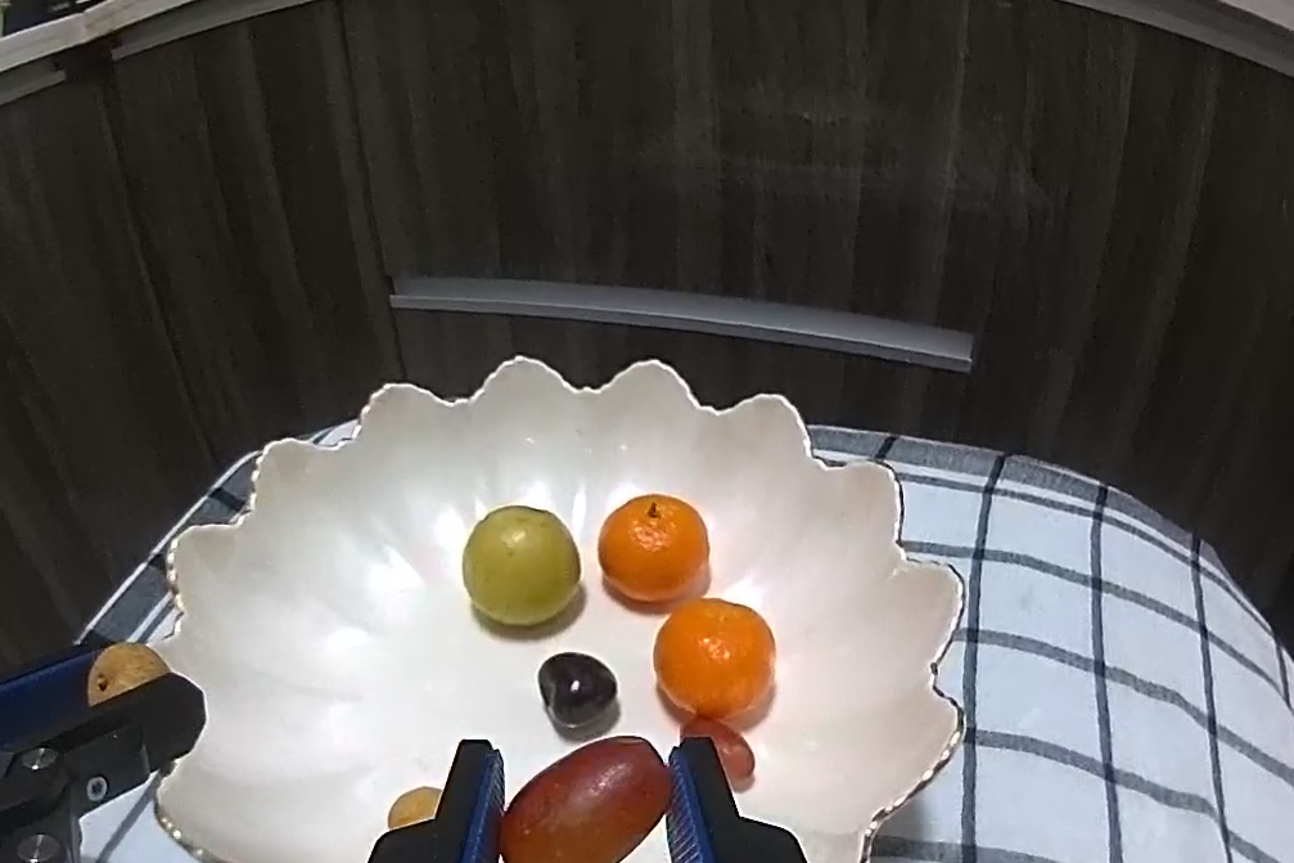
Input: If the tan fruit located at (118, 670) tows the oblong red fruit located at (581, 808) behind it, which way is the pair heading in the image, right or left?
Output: Left.
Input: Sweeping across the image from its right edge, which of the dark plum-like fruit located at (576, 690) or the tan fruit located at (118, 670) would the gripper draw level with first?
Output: The dark plum-like fruit.
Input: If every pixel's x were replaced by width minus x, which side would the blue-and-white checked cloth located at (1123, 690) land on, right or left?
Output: Left.
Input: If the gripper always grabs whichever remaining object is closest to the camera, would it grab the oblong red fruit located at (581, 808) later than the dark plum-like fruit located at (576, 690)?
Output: No.
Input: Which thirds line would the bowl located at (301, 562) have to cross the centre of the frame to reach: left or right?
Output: Right.
